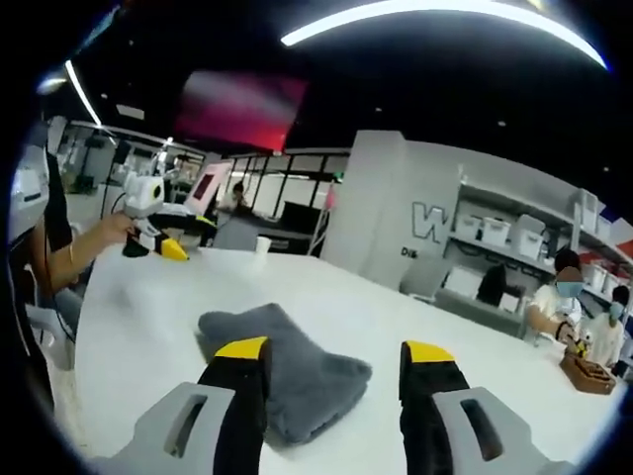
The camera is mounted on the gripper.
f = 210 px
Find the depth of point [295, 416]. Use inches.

6.3 in.

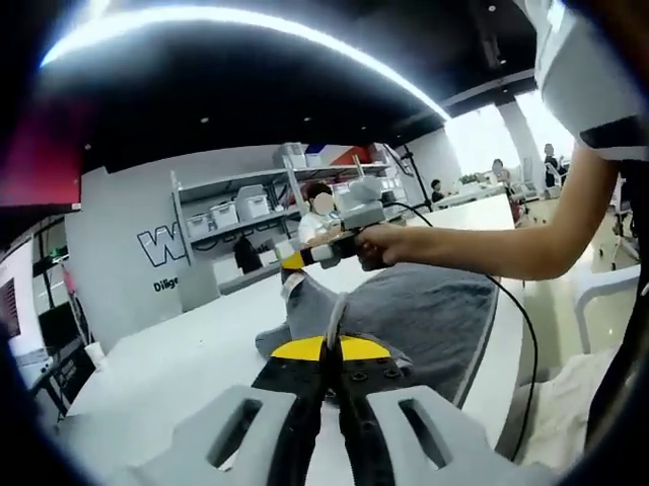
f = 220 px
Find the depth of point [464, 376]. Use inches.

4.3 in.

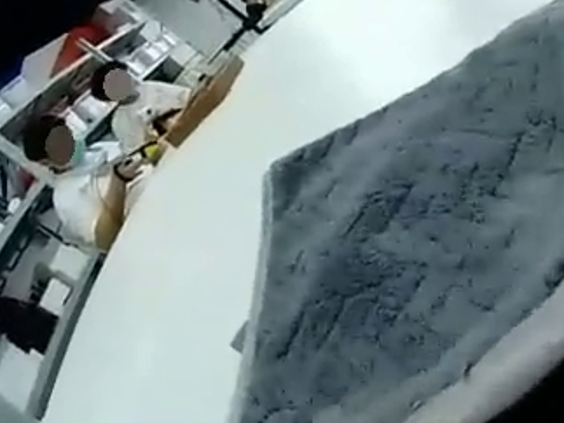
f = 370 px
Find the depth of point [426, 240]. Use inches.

5.4 in.

